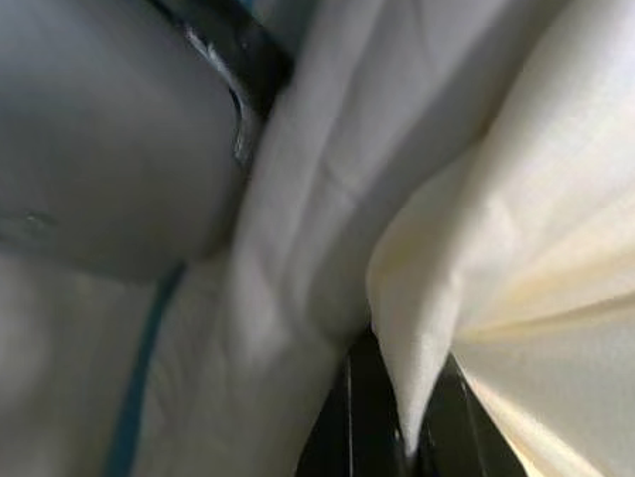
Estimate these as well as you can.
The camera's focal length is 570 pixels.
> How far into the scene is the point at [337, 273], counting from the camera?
About 0.097m.
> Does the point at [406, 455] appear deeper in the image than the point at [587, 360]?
No.
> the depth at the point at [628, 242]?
About 0.083m.
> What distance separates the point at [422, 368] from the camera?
About 0.076m.
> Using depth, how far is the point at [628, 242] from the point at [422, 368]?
About 0.037m.
